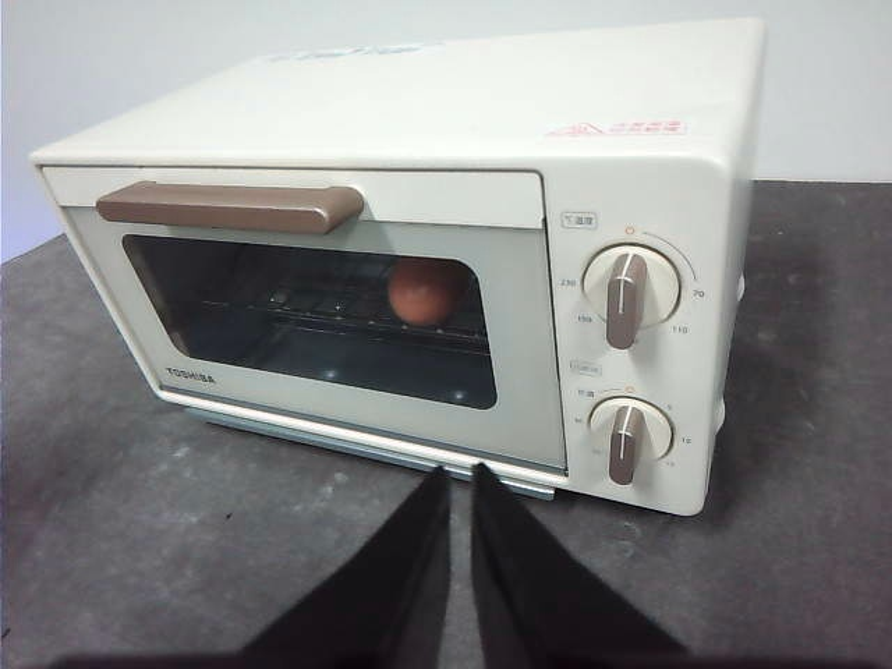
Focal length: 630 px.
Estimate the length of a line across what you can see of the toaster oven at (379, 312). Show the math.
Physical span ≈ 26.8 cm
Endpoints: (368, 456), (401, 46)
Apparent span = √((401 - 368)² + (456 - 46)²) = 411 px
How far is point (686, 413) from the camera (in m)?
0.27
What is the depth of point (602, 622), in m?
0.07
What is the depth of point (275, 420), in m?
0.41
